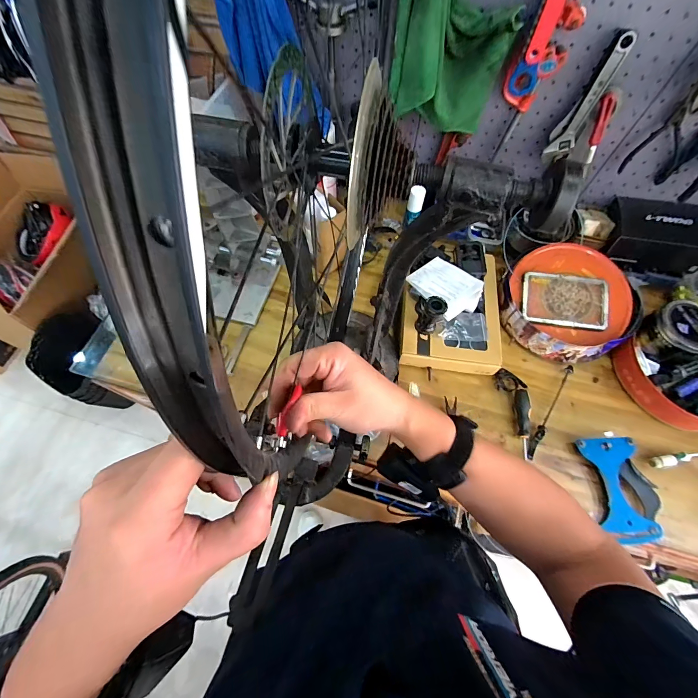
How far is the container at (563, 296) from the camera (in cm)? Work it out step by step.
Opposite edges: (501, 312), (642, 312)
True span across the view ≈ 33.1 cm
Span in pixels = 642 − 501 = 141 px
Focal length ≈ 330 px
Distance from the camera = focal length × true span ÷ span in pixels = 330 × 33.1 ÷ 141 = 77.5 cm
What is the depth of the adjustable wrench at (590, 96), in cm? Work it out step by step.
Opposite edges: (631, 29), (548, 161)
True span across the view ≈ 31.0 cm
Span in pixels = √((631 − 548)² + (161 − 29)²) = 156 px
Distance from the camera = focal length × true span ÷ span in pixels = 330 × 31.0 ÷ 156 = 65.6 cm
